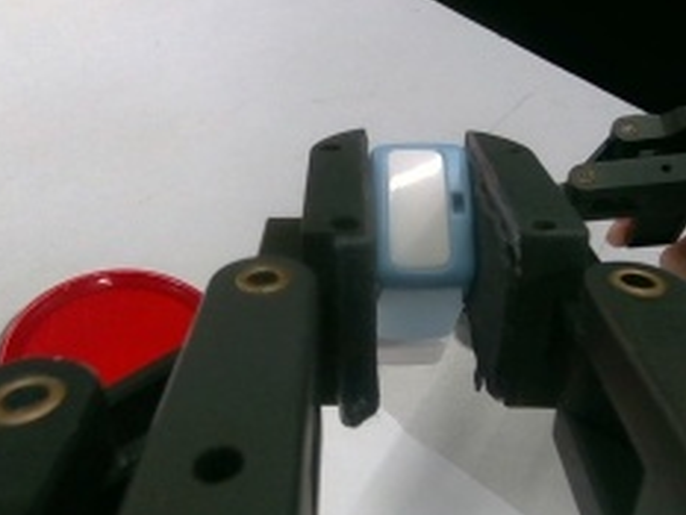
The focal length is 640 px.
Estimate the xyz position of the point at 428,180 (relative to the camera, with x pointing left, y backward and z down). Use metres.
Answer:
(-0.014, -0.106, -0.013)

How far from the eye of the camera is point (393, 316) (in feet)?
0.36

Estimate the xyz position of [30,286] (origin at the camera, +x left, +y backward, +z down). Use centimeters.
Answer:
(11.5, -24.1, 1.1)

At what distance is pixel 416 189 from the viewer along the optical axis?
4.15 inches

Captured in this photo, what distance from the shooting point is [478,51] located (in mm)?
467

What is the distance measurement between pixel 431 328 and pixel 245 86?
0.28 metres

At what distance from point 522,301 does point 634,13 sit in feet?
2.33

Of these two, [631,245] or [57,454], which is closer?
[57,454]

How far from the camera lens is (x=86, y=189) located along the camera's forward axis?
28.1 centimetres

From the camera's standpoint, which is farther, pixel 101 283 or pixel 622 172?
pixel 101 283

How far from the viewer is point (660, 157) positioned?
0.18 metres

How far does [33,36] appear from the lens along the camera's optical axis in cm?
34.8

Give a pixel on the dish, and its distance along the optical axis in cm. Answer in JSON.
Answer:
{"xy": [98, 322], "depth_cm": 22.2}

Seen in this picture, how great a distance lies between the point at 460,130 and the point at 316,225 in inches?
12.50

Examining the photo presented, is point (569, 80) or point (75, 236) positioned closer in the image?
point (75, 236)

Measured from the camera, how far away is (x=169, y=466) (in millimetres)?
54

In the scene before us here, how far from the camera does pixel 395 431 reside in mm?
236

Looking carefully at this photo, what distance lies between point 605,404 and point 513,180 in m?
0.04
